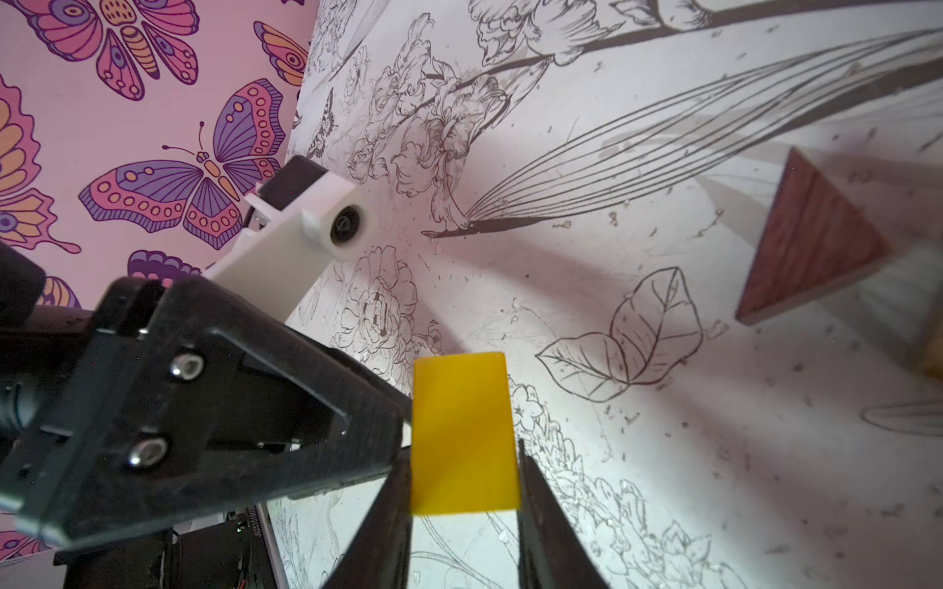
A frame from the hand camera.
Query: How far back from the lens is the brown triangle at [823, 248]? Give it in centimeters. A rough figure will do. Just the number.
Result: 7
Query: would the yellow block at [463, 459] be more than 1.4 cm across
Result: Yes
